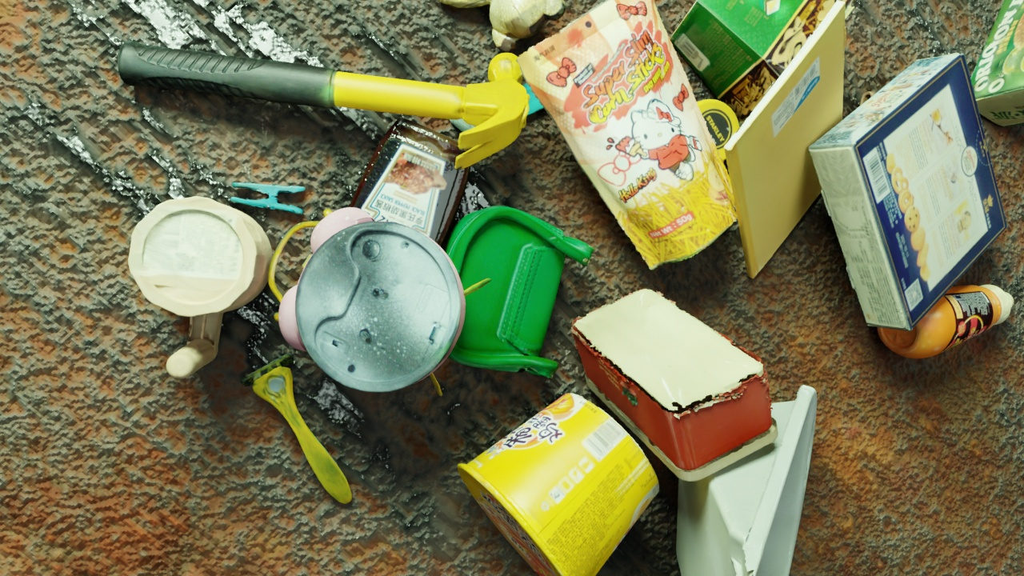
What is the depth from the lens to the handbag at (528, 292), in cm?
59.5
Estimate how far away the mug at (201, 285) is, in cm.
52.3
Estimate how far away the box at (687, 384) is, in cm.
56.9
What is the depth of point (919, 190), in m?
0.628
